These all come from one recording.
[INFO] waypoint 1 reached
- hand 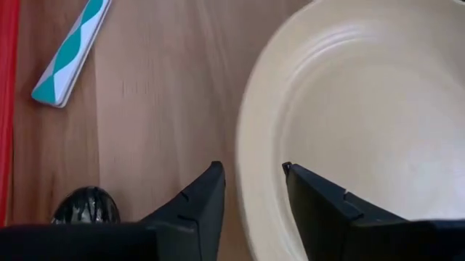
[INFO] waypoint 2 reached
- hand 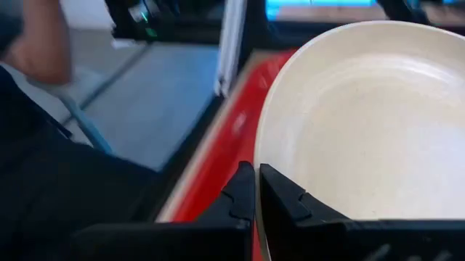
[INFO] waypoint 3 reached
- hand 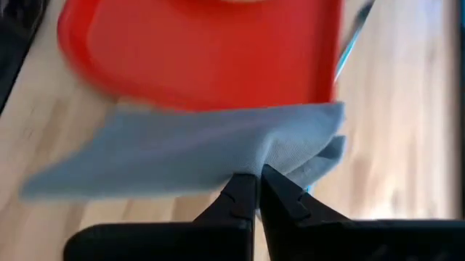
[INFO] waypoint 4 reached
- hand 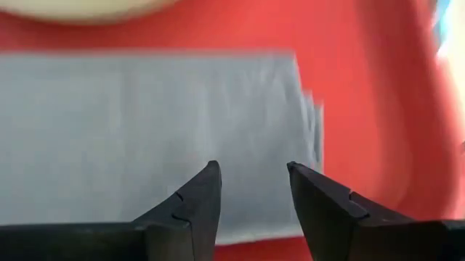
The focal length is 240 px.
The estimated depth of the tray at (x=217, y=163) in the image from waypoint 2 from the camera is 0.217 meters.
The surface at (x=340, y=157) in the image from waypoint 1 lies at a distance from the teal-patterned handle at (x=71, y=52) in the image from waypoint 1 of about 0.182 meters.
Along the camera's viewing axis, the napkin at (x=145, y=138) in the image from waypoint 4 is 0.153 meters out.
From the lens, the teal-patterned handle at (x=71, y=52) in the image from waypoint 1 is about 0.138 meters away.
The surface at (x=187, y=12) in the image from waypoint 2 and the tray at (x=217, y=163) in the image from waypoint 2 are 0.343 meters apart.
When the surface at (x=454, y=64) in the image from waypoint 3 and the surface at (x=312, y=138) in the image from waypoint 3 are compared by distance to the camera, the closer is the surface at (x=312, y=138) in the image from waypoint 3.
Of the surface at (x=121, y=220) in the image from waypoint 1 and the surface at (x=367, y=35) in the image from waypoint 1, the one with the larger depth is the surface at (x=367, y=35) in the image from waypoint 1.
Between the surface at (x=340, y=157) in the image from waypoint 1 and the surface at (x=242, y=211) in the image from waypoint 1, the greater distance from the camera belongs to the surface at (x=340, y=157) in the image from waypoint 1.
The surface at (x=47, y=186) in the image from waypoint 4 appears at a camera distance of 0.145 meters.
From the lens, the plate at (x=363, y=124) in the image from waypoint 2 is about 0.144 meters away.
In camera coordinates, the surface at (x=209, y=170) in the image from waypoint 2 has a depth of 0.208 meters.
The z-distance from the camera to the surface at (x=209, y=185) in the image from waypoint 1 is 0.081 meters.
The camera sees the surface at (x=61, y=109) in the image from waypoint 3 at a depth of 0.242 meters.
